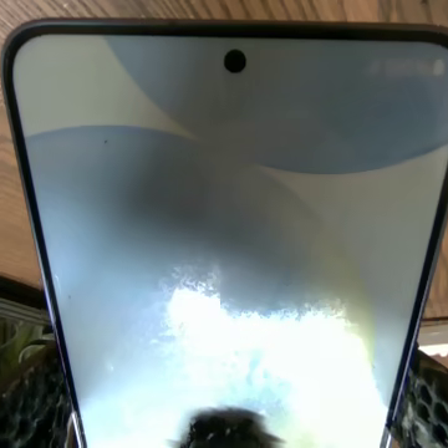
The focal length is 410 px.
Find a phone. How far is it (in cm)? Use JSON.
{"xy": [238, 148], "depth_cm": 6.0}
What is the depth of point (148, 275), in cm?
7.4
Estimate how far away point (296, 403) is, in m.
0.090
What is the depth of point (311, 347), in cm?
8.1
